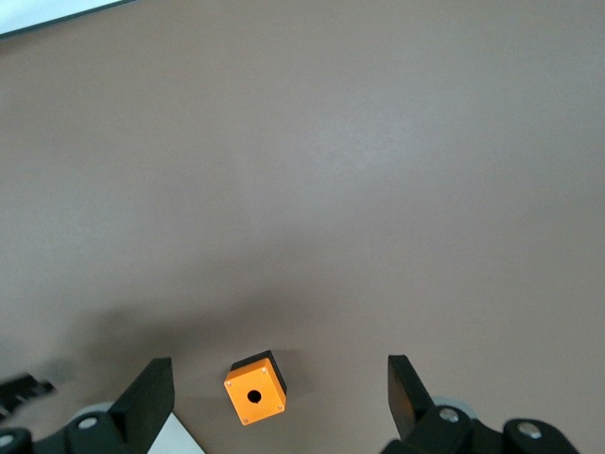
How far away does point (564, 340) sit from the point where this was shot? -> 603 millimetres
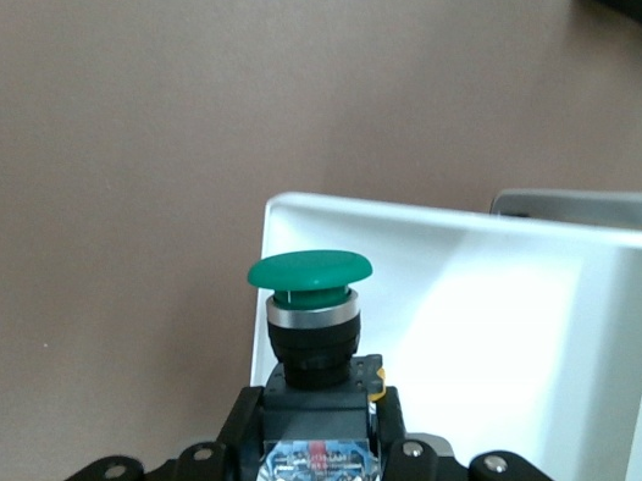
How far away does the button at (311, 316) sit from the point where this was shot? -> 134 millimetres
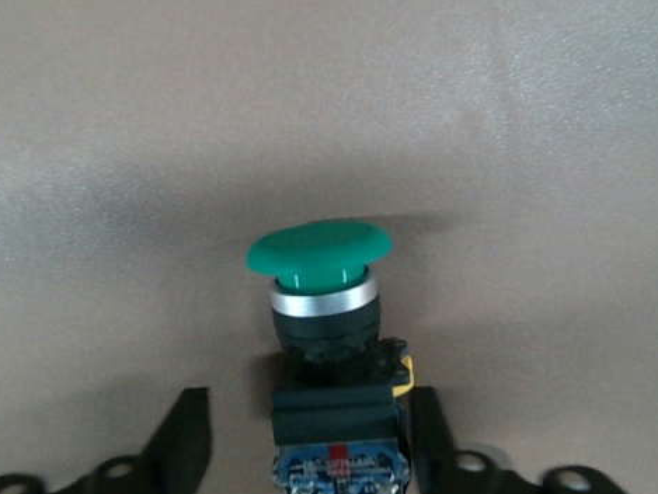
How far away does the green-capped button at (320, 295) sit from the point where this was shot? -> 134 millimetres
